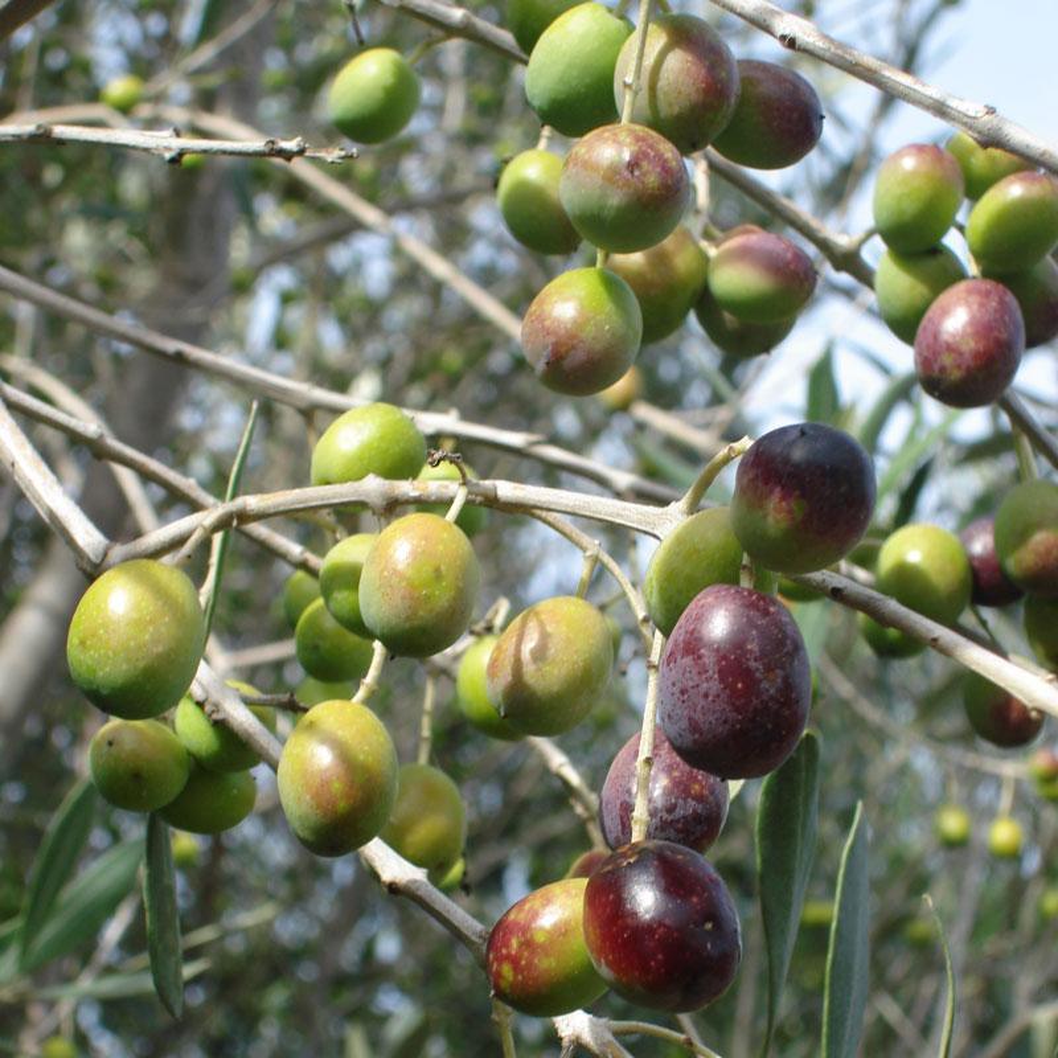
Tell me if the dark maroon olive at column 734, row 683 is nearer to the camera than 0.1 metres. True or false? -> false
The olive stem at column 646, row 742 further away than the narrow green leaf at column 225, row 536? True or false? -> false
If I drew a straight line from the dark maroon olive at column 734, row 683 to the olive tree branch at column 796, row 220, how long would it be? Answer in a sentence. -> It comes to 0.122 metres.
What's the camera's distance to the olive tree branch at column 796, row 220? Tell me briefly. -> Around 0.324 metres.
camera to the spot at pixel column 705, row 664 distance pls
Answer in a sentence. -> I'd say 0.224 metres.
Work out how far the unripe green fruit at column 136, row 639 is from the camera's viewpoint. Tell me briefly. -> Estimated at 0.246 metres.
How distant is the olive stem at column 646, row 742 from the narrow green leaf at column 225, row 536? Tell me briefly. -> 0.078 metres or so.
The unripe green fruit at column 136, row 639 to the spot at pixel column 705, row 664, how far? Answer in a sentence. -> That's roughly 0.071 metres.
